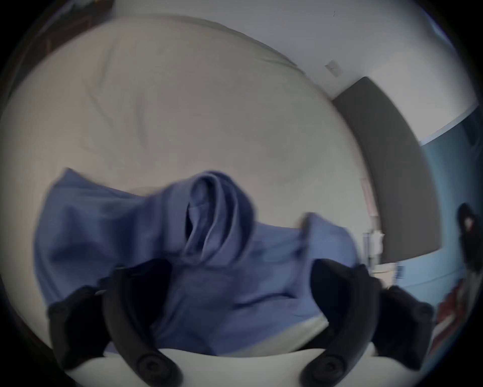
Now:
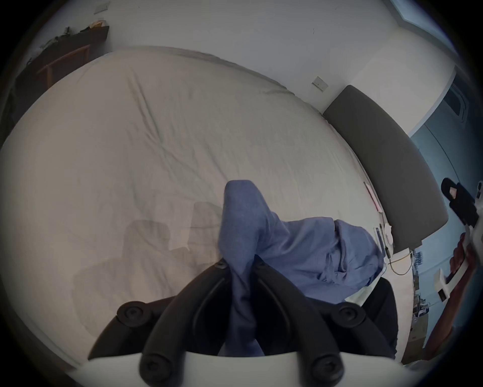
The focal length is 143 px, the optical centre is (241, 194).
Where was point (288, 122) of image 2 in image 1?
[279, 88]
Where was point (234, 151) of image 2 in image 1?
[169, 99]
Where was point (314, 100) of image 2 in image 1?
[326, 84]
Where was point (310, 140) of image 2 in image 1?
[304, 113]
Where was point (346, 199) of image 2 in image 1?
[336, 191]
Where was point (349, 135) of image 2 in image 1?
[356, 127]
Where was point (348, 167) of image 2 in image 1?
[348, 157]
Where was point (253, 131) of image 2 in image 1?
[215, 83]
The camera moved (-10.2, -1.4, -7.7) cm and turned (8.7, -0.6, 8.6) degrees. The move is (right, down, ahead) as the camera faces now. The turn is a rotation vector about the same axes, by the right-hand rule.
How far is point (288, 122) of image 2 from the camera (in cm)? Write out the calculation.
In image 1: (279, 88)
Lens distortion: too large to triangulate
Estimated depth ≈ 47.5 cm
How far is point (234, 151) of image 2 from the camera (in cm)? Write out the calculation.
In image 1: (169, 99)
Lens distortion: too large to triangulate
Estimated depth ≈ 24.9 cm
